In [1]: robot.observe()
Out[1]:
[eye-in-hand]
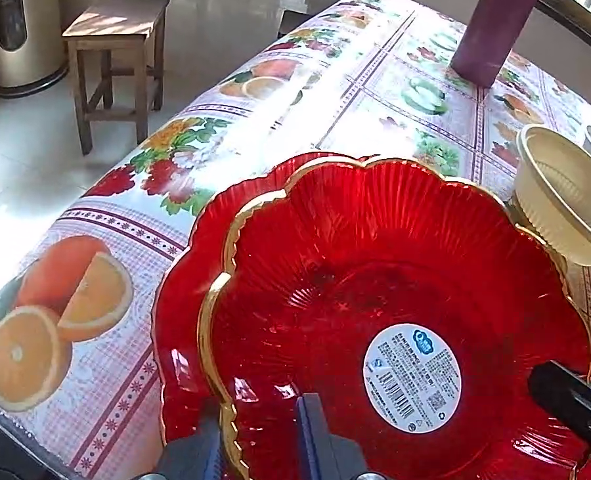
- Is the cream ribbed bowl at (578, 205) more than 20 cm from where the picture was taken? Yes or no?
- yes
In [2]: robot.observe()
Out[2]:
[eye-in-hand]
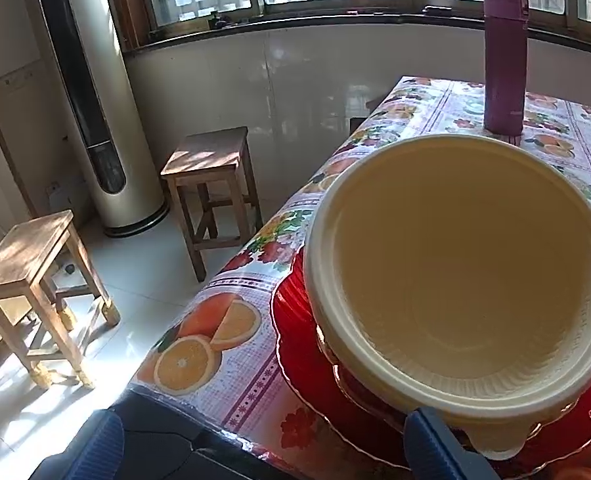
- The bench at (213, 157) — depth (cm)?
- about 132.5 cm
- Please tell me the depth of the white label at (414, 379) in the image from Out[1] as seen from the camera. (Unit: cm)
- about 14.9 cm
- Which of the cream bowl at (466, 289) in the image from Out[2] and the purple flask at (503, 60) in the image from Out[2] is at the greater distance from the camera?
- the purple flask
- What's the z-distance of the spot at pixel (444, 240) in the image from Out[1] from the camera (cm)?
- about 17.8 cm
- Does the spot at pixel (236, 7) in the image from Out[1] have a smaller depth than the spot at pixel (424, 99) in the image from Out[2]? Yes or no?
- no
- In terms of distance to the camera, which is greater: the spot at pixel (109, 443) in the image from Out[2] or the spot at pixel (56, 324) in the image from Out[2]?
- the spot at pixel (56, 324) in the image from Out[2]
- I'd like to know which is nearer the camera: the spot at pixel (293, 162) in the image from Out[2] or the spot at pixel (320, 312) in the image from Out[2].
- the spot at pixel (320, 312) in the image from Out[2]
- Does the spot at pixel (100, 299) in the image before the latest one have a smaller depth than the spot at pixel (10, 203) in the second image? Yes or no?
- yes
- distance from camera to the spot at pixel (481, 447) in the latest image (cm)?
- about 11.4 cm
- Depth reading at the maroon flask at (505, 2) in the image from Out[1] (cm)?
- about 37.3 cm
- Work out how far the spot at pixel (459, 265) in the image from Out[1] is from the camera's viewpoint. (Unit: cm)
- about 17.8 cm
